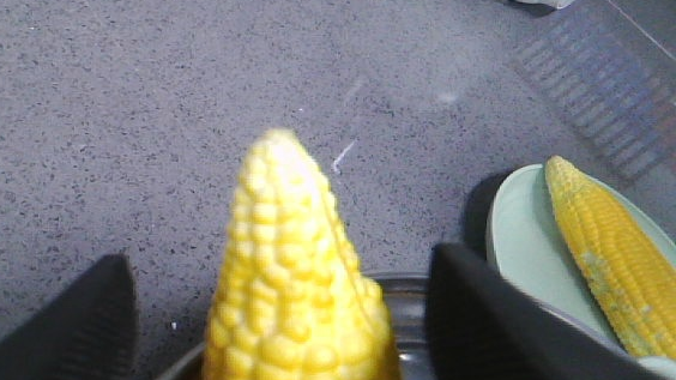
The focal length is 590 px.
How much more must the gripper move forward for its fingers to be level with the cob @ [629, 277] (meters)?
0.207 meters

What's the sideways correction so the jaws line up with the cob @ [629, 277] (meters)?
right: 0.220 meters

